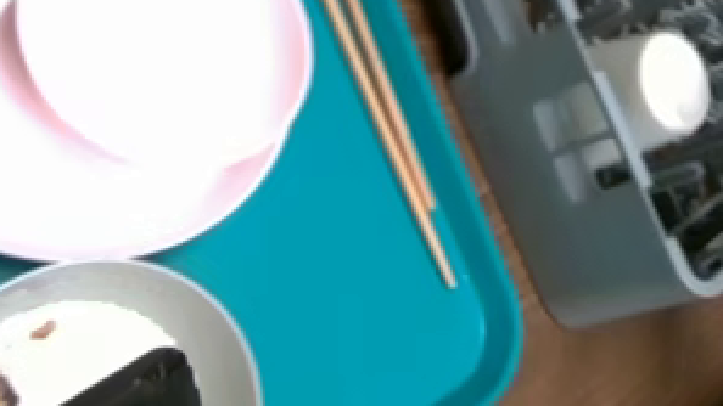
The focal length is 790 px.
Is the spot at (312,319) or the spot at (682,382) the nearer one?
the spot at (312,319)

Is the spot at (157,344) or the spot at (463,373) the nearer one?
the spot at (157,344)

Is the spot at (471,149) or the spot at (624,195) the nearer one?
the spot at (624,195)

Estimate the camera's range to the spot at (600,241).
16.8 inches

